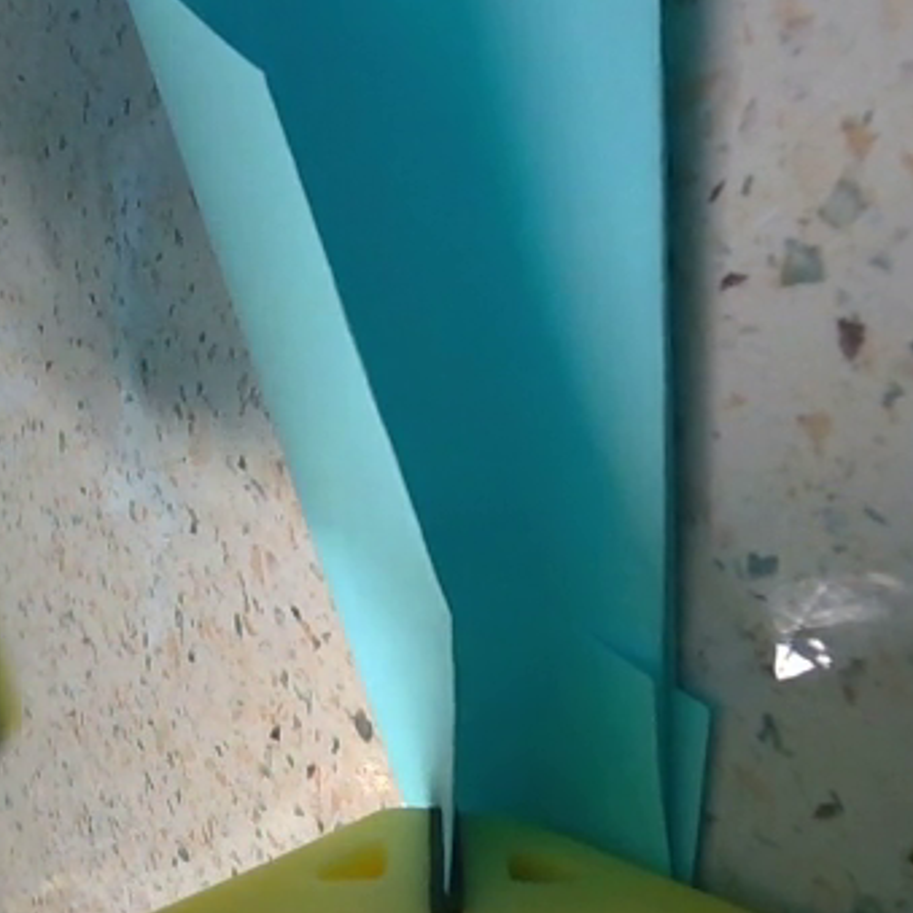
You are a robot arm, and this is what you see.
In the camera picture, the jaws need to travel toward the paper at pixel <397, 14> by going up.
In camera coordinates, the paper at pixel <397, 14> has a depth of 0.09 metres.
